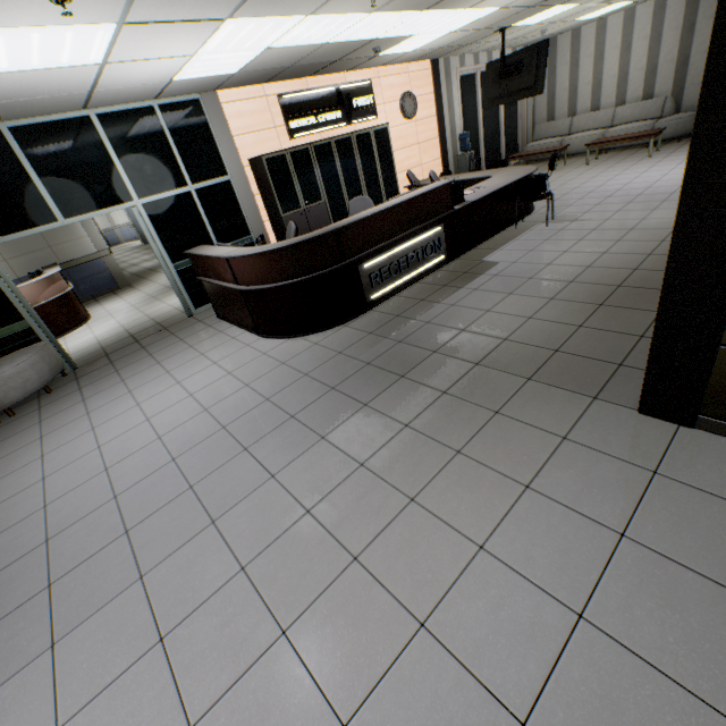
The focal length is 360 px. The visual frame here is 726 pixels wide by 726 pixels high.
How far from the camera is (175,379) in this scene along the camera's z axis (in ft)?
15.4

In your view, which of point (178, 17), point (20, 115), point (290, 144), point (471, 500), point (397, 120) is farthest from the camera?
point (397, 120)

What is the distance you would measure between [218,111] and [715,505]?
800 centimetres

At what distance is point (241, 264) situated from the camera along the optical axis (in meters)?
4.54

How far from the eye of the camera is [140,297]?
366 inches

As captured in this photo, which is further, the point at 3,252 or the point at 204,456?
the point at 3,252

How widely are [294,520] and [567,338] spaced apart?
9.48 feet

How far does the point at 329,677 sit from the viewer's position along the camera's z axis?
64.9 inches

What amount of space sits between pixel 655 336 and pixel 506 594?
5.63ft

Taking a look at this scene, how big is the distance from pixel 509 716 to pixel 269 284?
14.1 feet

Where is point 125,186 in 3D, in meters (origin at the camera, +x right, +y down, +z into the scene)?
(-3.76, -2.79, 5.75)

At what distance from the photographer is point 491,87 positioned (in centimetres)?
804

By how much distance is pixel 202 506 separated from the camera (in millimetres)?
2717

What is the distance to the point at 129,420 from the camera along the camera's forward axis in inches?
160

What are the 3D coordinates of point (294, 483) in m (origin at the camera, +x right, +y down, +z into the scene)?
(-0.51, 0.90, 2.69)

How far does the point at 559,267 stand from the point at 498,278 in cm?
78

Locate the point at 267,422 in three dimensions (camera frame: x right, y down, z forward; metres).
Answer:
(-0.90, 0.56, 3.42)

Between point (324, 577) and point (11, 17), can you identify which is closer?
point (324, 577)

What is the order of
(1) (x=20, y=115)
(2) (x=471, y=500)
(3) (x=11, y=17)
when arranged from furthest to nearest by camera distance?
(1) (x=20, y=115), (3) (x=11, y=17), (2) (x=471, y=500)

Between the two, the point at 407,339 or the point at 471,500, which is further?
the point at 407,339

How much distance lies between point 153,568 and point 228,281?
3.71 m

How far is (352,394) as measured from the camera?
11.4 ft

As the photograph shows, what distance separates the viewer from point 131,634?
203 centimetres
